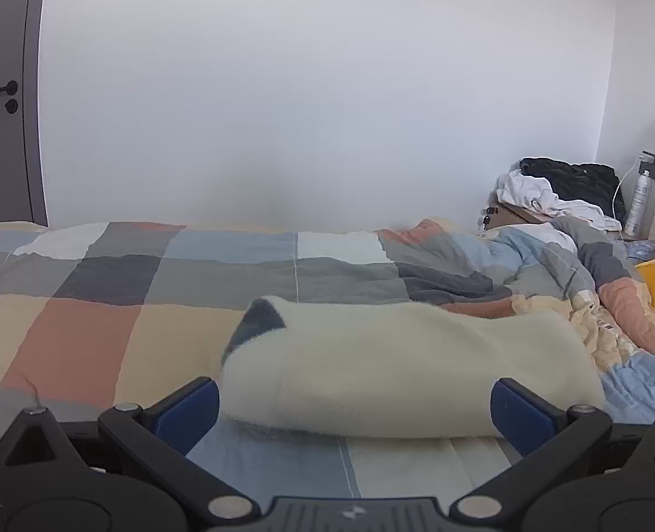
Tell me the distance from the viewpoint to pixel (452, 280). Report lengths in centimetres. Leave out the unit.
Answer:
74.9
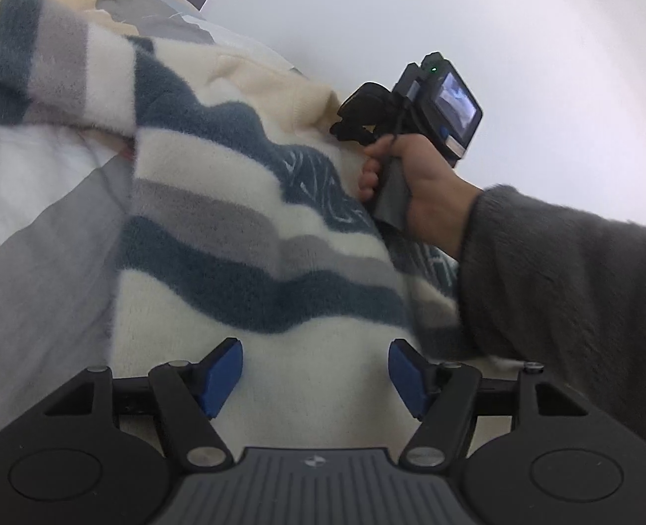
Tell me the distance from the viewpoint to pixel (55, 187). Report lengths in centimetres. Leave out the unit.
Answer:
14.6
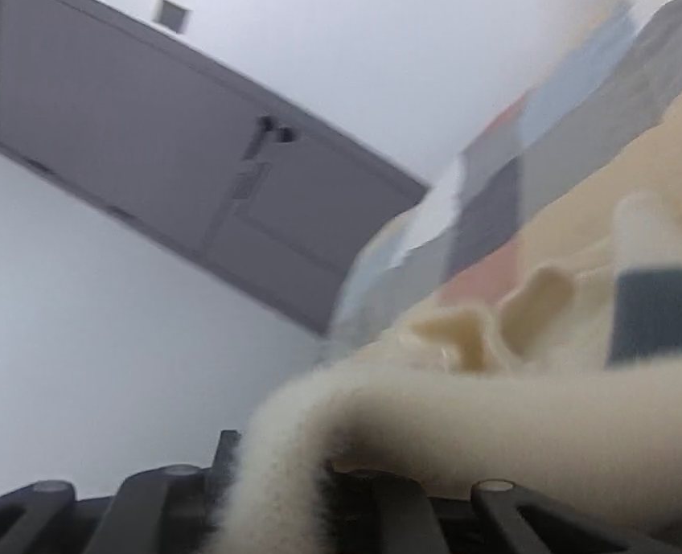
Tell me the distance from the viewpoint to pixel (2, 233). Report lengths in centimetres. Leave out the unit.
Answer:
201.7
